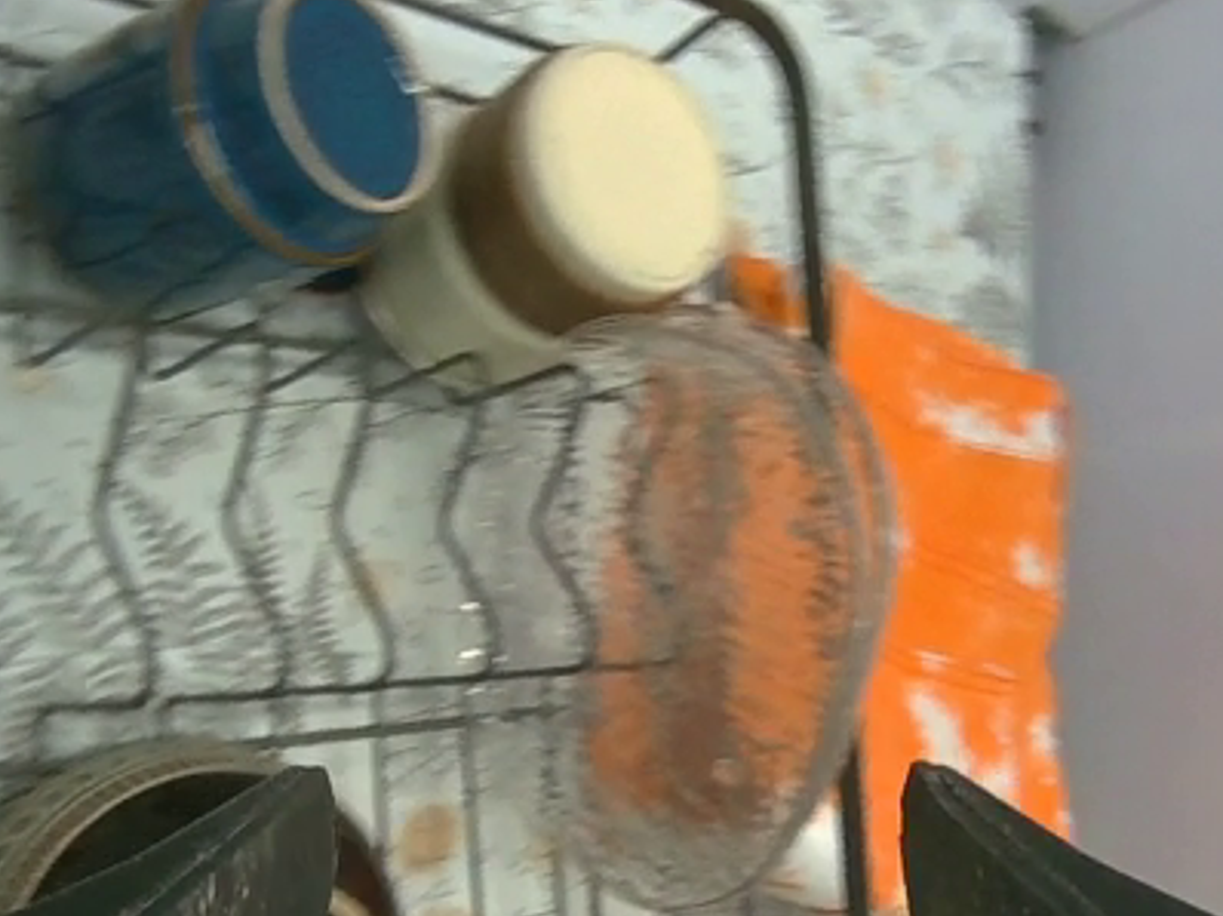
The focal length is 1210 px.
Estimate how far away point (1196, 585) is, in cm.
59.1
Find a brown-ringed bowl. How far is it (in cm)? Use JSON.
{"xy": [152, 813], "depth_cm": 26.4}
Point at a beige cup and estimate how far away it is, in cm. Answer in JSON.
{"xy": [566, 198], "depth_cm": 28.7}
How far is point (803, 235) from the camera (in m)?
0.338
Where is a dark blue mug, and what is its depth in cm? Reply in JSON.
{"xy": [228, 136], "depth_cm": 24.2}
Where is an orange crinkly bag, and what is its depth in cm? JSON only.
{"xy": [966, 567], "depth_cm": 50.2}
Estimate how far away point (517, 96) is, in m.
0.286
